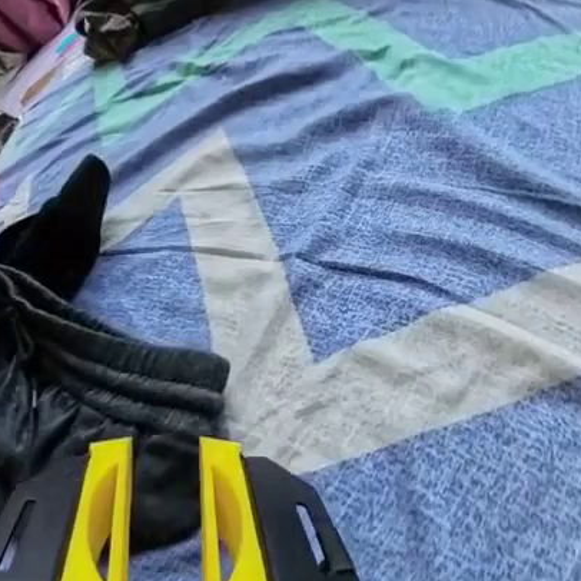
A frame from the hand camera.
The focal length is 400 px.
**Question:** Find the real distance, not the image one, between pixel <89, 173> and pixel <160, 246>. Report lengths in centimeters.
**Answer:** Around 9.1 cm.

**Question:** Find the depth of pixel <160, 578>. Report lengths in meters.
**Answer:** Around 0.161 m.

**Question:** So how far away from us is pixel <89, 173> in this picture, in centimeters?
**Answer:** Around 30.6 cm.

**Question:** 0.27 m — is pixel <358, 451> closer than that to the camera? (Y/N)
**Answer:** Y.

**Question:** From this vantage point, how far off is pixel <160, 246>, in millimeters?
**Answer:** Around 297 mm.

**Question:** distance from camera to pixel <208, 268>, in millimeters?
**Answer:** Around 267 mm.

